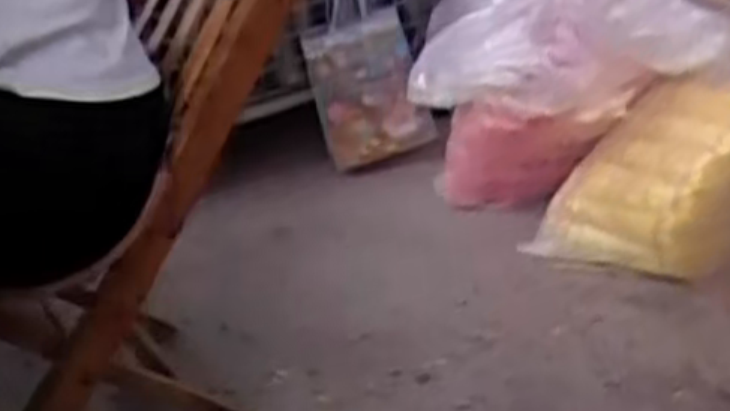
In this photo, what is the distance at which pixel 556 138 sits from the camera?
161.0cm

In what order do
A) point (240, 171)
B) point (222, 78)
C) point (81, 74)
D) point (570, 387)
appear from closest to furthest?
point (81, 74) < point (222, 78) < point (570, 387) < point (240, 171)

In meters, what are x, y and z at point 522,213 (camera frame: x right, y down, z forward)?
(0.231, 0.012, 1.675)

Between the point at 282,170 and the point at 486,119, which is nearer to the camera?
the point at 486,119

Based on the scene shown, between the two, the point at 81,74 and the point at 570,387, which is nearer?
the point at 81,74

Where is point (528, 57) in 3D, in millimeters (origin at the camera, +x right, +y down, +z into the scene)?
(220, -199, 1541)

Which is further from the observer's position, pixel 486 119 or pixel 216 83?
pixel 486 119

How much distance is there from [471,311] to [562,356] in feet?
0.484

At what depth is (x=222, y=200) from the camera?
166.9cm

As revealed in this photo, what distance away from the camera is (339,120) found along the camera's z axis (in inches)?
68.95

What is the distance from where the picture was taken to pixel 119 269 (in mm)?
1105

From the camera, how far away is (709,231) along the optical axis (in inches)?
59.21

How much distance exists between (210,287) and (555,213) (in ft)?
1.632

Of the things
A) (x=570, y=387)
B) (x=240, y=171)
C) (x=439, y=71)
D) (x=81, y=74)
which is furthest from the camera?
(x=240, y=171)

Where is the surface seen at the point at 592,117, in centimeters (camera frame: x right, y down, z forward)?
(32.1, -12.3, 160.8)

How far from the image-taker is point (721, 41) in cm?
147.2

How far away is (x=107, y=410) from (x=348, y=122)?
0.624 metres

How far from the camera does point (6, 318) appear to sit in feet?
3.649

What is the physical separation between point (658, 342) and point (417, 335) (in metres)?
0.308

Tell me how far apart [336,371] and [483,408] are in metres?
0.196

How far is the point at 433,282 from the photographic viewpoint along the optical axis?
1.596 meters

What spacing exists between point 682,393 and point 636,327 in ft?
0.378

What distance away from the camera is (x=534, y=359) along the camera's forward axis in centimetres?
142.4
